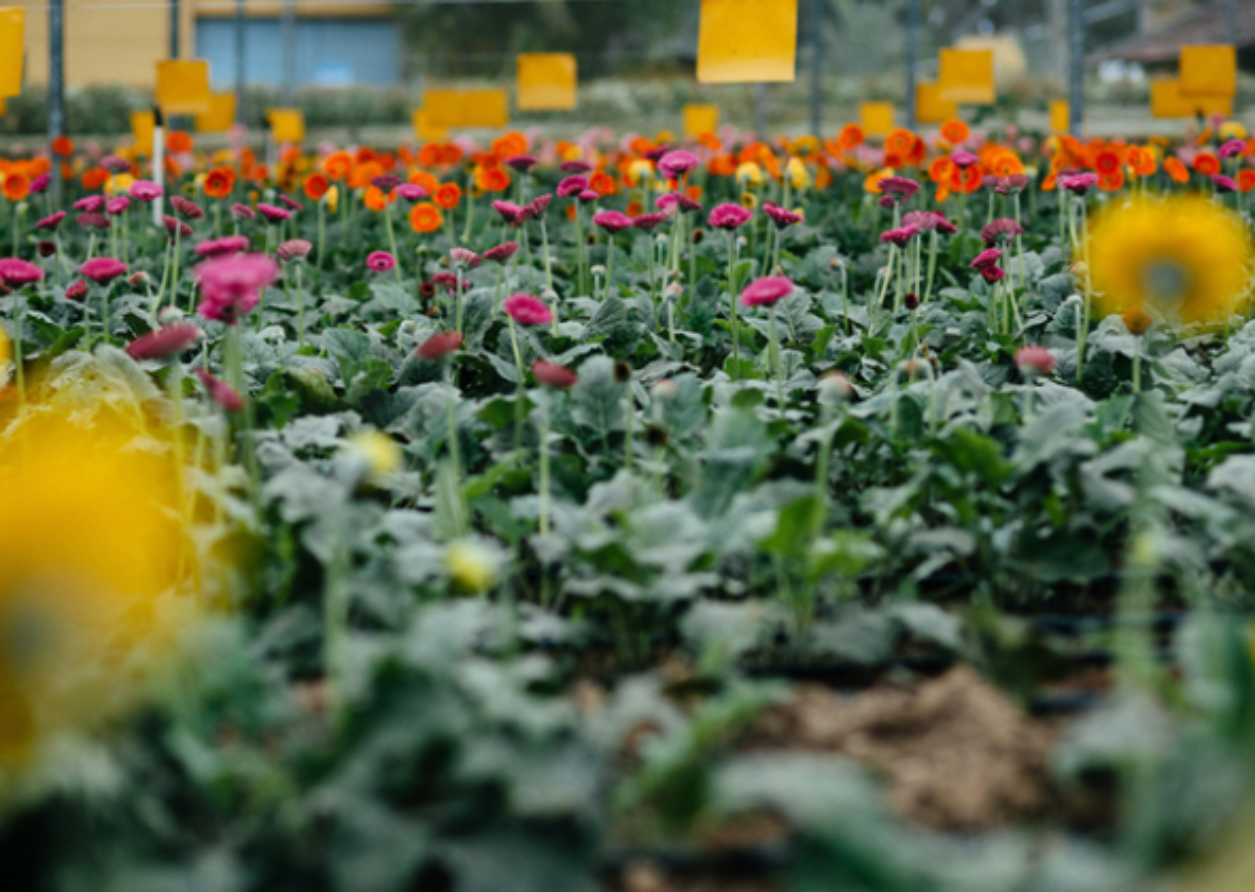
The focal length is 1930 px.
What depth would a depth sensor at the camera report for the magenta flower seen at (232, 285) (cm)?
192 cm or so.
